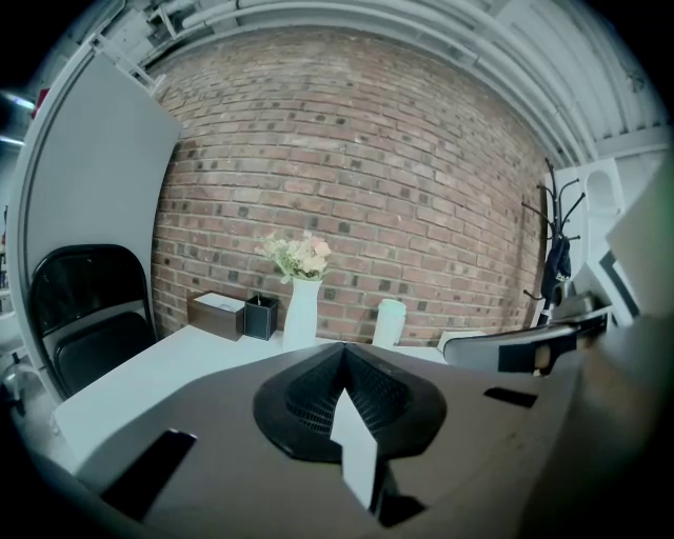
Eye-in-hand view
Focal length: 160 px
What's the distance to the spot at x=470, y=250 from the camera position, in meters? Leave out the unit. 0.570
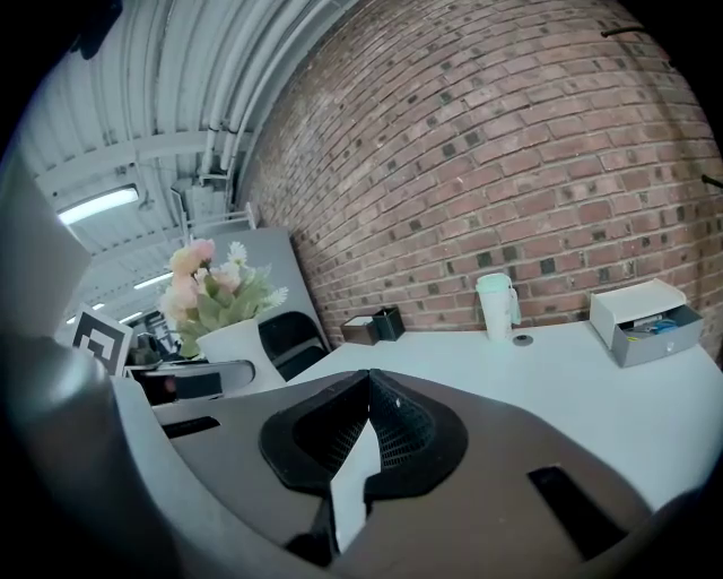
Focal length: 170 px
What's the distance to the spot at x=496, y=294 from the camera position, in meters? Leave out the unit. 0.364
